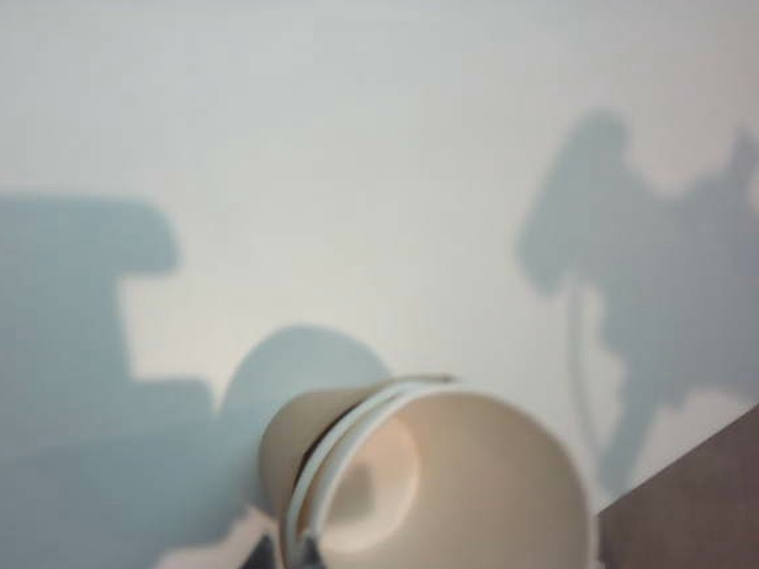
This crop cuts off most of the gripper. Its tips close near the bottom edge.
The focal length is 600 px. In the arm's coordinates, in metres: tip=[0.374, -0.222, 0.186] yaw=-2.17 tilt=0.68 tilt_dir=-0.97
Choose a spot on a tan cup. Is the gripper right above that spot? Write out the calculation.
Tan cup: at (445, 509)
Going straight down, the gripper lands at: (212, 457)
Offset right in the image ≈ 0.074 m
Offset up in the image ≈ -0.012 m
Image right, in the arm's axes = (cos(yaw), sin(yaw)) = (cos(-2.17), sin(-2.17)) = (-0.564, -0.826)
Image up, in the arm's axes = (-sin(yaw), cos(yaw)) = (0.826, -0.564)
Move = offset right × image right + offset up × image up = 0.074 × (-0.564, -0.826) + (-0.012) × (0.826, -0.564) = (-0.052, -0.054) m
New position = tip + move = (0.374, -0.222) + (-0.052, -0.054) = (0.322, -0.276) m
Distance to move = √((-0.052)² + (-0.054)²) = 0.075 m
Lined up (within 0.02 m)? 0.075 ≥ 0.02, so no
